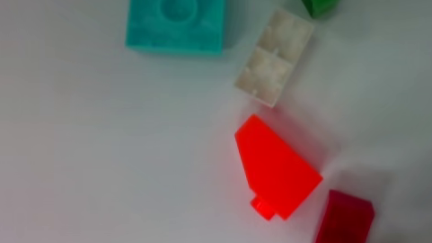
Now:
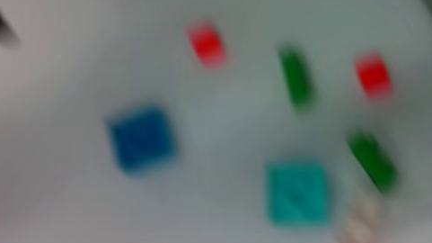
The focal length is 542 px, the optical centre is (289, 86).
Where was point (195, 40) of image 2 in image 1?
out of view
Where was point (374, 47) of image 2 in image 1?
out of view
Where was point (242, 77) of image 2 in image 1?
out of view
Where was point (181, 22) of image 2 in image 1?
out of view
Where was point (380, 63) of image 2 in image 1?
out of view
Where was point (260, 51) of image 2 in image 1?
out of view
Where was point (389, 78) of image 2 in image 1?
out of view
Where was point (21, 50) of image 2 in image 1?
out of view
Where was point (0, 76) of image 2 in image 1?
out of view
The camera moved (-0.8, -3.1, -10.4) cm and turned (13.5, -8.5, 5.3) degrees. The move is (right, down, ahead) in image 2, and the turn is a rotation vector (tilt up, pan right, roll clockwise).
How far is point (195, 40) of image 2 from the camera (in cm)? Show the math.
Match in image 1: out of view, so can't triangulate
Depth ≈ 33.9 cm
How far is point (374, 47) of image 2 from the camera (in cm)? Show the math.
Match in image 1: out of view, so can't triangulate
Depth ≈ 32.3 cm
